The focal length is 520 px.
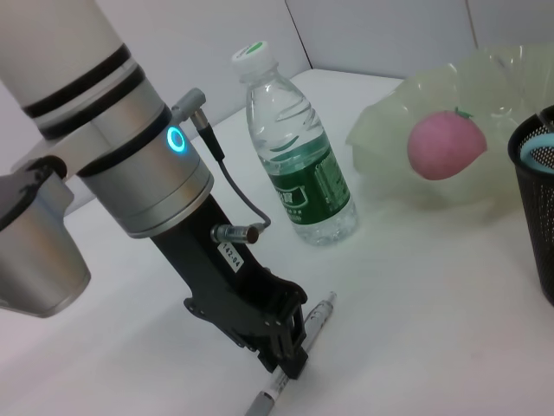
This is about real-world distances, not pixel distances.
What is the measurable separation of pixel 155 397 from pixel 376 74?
0.549 metres

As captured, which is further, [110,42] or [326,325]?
[326,325]

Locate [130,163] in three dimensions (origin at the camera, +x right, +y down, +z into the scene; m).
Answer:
(-0.075, -0.022, 0.257)

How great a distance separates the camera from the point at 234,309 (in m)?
0.314

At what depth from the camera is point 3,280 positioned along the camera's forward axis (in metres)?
0.207

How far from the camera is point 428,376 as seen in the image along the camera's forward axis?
0.321 metres

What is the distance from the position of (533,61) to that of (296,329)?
343 millimetres

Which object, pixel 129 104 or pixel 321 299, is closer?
pixel 129 104

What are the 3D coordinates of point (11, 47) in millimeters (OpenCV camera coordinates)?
(-115, -69, 224)

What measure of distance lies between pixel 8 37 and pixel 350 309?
28.2cm

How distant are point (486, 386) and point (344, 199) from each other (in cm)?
19.8

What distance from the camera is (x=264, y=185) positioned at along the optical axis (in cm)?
62.7

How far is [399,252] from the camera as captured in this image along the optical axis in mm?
426

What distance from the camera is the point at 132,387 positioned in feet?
1.391

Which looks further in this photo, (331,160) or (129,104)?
(331,160)

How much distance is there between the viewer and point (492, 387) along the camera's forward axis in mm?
298

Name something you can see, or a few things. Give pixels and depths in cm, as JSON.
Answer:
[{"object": "pen", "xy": [317, 321], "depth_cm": 39.5}]

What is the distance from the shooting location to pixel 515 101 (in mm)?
505
